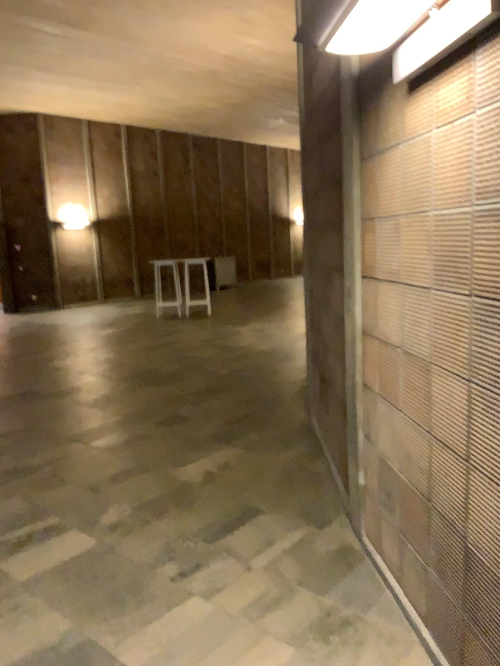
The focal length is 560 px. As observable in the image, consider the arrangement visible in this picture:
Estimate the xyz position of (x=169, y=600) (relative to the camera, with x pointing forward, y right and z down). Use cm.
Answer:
(238, -35, 115)

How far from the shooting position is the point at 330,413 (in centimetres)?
347

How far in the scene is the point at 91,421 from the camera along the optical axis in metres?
4.81

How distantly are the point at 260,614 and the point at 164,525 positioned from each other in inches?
35.9

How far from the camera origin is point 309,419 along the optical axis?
175 inches

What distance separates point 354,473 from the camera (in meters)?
2.85

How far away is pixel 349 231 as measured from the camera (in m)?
2.62

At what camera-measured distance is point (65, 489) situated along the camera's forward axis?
11.6 feet

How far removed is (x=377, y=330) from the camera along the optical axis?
7.79ft

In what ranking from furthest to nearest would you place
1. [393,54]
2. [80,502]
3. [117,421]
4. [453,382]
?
[117,421] → [80,502] → [393,54] → [453,382]

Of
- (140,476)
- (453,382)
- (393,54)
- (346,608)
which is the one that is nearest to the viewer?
(453,382)

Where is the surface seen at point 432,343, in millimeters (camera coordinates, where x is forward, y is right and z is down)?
(1860, 606, 41)

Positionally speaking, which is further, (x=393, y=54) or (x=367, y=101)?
(x=367, y=101)

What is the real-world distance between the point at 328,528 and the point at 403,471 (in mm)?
913

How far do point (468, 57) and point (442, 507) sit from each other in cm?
138

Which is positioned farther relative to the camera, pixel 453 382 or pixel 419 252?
pixel 419 252

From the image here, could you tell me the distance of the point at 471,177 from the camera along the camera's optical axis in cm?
154

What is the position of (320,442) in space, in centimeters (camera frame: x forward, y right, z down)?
(405, 50, 81)

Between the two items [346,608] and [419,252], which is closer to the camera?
[419,252]

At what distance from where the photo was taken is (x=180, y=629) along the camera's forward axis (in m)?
2.20

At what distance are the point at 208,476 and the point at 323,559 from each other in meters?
1.18

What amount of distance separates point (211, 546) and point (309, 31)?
231cm

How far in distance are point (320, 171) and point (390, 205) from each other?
5.63 feet
